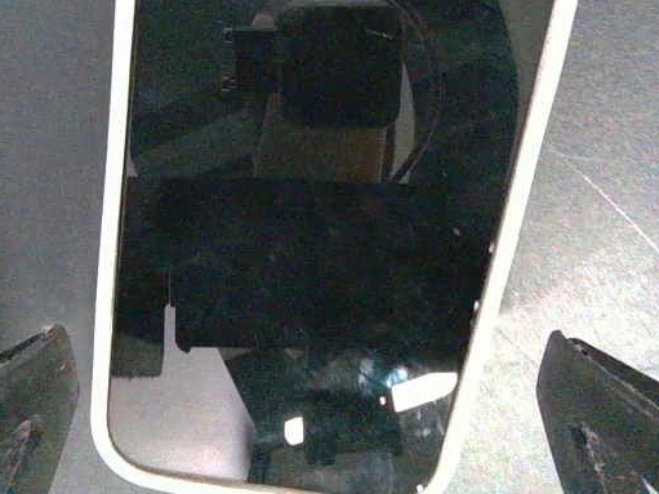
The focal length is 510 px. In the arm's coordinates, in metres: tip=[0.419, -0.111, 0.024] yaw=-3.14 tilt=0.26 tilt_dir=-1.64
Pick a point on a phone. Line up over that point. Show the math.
Phone: at (339, 48)
Spot straight below the gripper: (308, 347)
Gap right in the image ~ 0.005 m
Gap up in the image ~ 0.058 m
Image right, in the arm's axes = (cos(yaw), sin(yaw)) = (cos(-3.14), sin(-3.14)) = (-1.000, -0.002)
Image up, in the arm's axes = (-sin(yaw), cos(yaw)) = (0.002, -1.000)
Move = gap right * image right + gap up * image up = 0.005 * (-1.000, -0.002) + 0.058 * (0.002, -1.000) = (-0.005, -0.058) m
New position = tip + move = (0.419, -0.111) + (-0.005, -0.058) = (0.414, -0.169) m
Length of the move = sqrt((-0.005)**2 + (-0.058)**2) = 0.058 m
Lined up to begin with (within 0.02 m)? 0.058 >= 0.02, so no
